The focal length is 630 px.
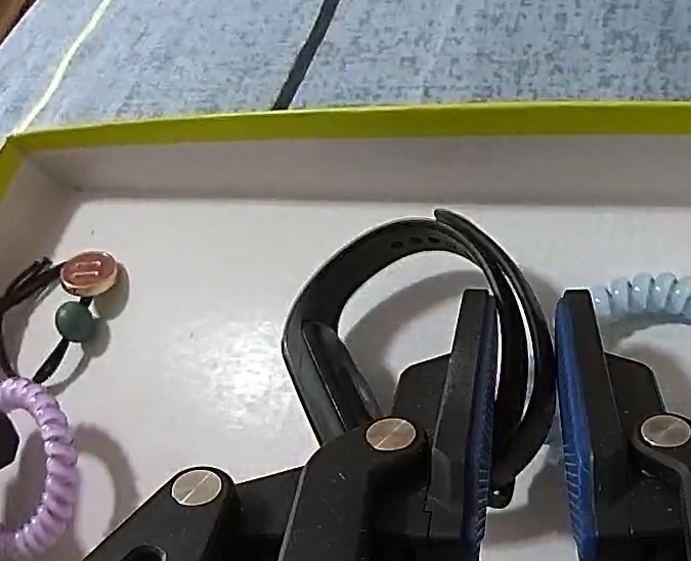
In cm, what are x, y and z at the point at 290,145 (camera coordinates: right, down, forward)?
(-1.5, -3.5, 16.5)

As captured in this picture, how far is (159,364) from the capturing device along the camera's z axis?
0.181 metres

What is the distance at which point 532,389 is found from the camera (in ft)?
0.354

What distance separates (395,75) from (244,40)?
0.076 meters

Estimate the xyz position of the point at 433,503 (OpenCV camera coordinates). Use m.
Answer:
(0.009, 0.027, 0.071)

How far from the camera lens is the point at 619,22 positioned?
164mm

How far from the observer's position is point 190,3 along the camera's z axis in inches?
10.37

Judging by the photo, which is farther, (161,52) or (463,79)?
(161,52)

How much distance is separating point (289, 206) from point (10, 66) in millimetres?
246

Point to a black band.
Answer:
[365, 265]

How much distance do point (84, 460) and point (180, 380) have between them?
0.045m

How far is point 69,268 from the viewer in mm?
200

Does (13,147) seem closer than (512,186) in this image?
No

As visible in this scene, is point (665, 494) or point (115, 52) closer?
point (665, 494)

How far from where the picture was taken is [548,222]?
5.88 inches

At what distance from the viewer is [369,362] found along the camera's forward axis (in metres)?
0.155

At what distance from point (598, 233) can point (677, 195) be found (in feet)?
0.071

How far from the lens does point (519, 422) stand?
0.351 feet
